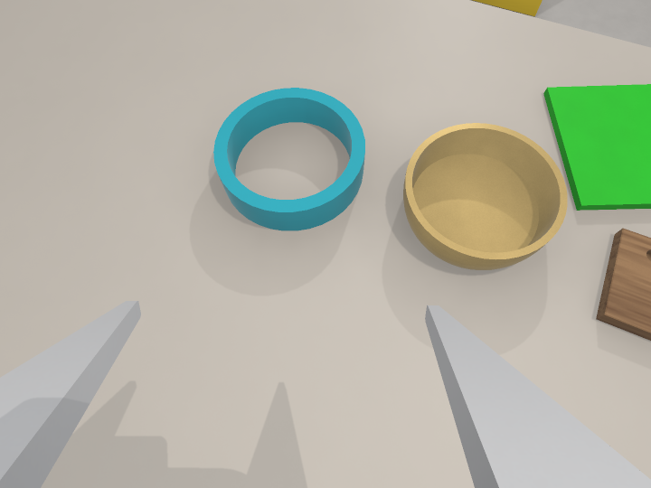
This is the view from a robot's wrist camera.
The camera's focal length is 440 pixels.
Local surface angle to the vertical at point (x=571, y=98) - 90°
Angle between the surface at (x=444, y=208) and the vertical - 90°
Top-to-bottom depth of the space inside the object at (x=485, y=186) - 2.2 centimetres
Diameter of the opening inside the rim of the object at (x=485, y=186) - 8.2 centimetres
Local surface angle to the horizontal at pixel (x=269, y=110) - 90°
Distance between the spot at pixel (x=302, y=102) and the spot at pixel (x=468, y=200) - 12.3 centimetres
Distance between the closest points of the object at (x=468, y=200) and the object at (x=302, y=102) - 2.6 centimetres
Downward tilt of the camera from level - 65°
